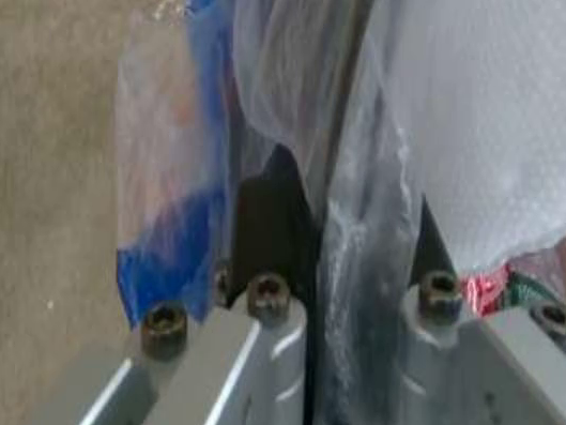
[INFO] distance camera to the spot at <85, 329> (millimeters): 478
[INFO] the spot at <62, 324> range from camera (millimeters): 471
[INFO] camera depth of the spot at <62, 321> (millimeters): 471
